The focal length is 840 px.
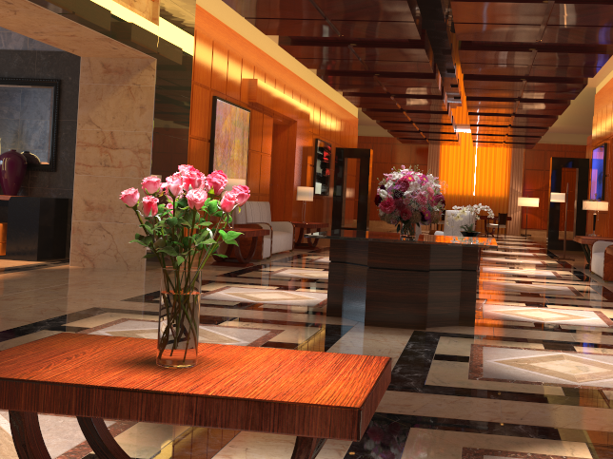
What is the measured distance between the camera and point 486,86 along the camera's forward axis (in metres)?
15.3

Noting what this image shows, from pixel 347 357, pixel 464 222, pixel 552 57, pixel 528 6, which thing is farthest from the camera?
pixel 464 222

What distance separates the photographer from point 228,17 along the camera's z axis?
14.1 m

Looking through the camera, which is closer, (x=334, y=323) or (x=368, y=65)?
(x=334, y=323)

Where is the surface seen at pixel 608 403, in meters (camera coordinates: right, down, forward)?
(1.67, 0.96, 4.60)

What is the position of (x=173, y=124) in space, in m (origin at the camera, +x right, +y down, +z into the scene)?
(-1.81, -1.45, 11.67)

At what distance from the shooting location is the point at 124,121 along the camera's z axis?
436 inches

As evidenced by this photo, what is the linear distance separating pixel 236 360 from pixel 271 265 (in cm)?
1018

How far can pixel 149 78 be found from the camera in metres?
11.0

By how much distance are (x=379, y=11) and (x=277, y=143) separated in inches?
358

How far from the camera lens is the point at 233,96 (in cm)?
1444

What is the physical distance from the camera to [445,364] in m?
5.55

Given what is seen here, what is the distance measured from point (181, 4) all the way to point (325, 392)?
10.2m

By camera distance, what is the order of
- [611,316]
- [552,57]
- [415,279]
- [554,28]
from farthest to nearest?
[552,57] → [554,28] → [611,316] → [415,279]

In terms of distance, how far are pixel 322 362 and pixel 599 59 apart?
34.4 feet

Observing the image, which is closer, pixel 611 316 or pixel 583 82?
pixel 611 316

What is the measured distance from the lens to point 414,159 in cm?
3444

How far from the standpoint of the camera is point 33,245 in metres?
11.7

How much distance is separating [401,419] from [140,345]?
1.69 m

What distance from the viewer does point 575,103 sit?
23617mm

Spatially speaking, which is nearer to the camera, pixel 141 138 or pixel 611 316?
pixel 611 316

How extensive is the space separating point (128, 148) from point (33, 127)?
2186 millimetres

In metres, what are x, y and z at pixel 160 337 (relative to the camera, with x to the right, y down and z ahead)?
(-0.42, 0.32, 2.52)
